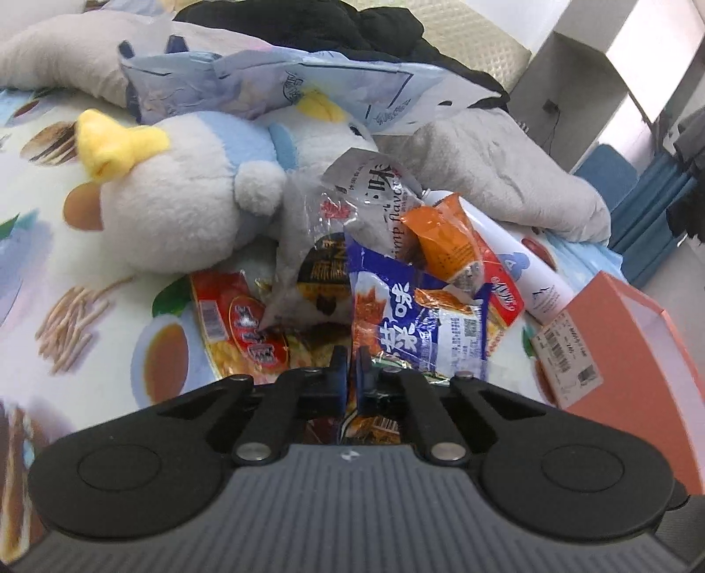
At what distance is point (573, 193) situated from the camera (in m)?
0.57

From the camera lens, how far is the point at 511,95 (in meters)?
1.66

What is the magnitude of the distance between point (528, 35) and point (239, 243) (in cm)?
220.1

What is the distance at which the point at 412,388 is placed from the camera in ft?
0.30

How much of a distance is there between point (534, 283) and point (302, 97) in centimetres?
30.5

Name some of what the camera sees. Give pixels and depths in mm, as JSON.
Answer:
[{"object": "white tube", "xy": [519, 265], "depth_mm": 336}, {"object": "orange box", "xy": [625, 353], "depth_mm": 221}, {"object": "blue noodle packet", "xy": [419, 327], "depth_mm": 204}, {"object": "orange packet", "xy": [445, 246], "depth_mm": 234}, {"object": "red packet", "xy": [246, 322], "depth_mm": 202}, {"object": "pale blue bag", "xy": [285, 88], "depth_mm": 201}]

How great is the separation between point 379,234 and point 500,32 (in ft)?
6.38

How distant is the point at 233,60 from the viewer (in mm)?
160

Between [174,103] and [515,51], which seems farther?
[515,51]

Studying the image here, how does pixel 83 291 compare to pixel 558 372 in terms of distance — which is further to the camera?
pixel 558 372

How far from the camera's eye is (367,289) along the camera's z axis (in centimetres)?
18.7

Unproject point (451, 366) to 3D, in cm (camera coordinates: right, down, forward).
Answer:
(6.5, 5.9, 20.6)

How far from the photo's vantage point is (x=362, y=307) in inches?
7.19

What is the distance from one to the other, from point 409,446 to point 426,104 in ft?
0.95

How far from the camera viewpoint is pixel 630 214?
178.2 cm

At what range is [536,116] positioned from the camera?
176.1 cm

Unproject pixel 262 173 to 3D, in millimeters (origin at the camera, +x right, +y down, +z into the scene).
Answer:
(-48, -55, 164)
